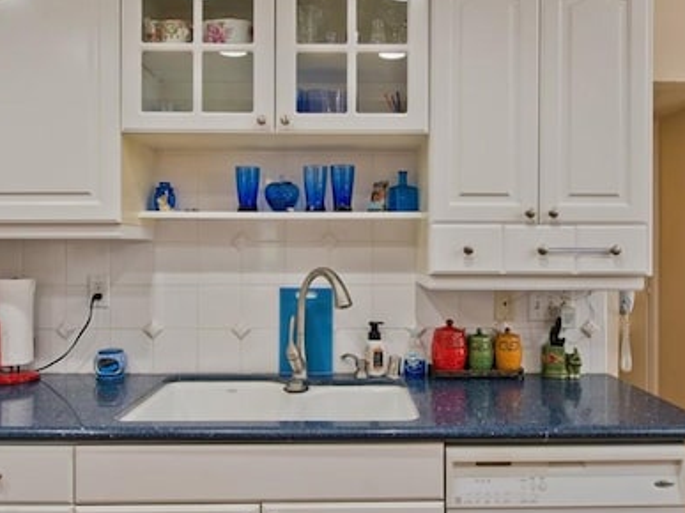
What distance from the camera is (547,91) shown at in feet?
6.23

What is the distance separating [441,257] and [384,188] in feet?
1.21

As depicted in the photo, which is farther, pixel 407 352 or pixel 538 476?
pixel 407 352

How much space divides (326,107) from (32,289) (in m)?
1.14

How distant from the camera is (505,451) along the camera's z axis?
1.58m

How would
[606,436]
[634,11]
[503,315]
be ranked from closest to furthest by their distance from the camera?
1. [606,436]
2. [634,11]
3. [503,315]

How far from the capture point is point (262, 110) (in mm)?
1914

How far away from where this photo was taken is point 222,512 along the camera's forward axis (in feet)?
5.18

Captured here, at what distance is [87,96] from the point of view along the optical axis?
191 cm

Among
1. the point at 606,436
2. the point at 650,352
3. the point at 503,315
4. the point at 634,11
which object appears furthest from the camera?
the point at 650,352

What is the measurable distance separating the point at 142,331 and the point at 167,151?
63 cm

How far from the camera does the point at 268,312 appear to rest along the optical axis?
2.25 meters

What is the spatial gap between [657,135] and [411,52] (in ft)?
7.32

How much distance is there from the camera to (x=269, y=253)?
7.37ft

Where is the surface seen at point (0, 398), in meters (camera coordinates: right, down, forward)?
(-0.98, 0.41, 1.87)

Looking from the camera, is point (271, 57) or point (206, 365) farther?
point (206, 365)

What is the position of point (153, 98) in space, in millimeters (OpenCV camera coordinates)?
(-569, -476, 1939)

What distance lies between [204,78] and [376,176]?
0.66 meters

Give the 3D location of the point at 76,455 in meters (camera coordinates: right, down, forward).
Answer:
(-0.64, 0.48, 1.58)

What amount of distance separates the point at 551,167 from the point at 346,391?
948mm

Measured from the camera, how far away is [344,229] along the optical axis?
2.24m

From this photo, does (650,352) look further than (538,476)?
Yes

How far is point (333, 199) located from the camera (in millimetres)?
2121
